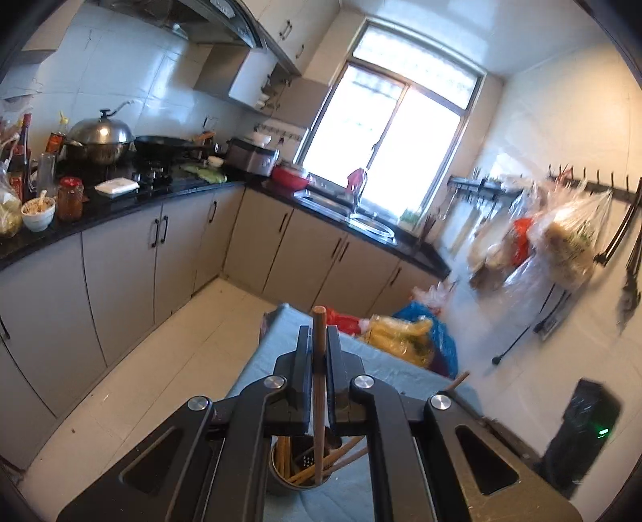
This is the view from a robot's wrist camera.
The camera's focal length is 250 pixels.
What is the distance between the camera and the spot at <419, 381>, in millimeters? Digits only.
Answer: 605
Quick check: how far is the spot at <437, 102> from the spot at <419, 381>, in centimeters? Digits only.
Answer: 212.9
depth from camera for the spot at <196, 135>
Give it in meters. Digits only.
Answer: 1.433
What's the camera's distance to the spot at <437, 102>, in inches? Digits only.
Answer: 62.1
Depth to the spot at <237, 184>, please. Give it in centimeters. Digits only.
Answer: 137.1
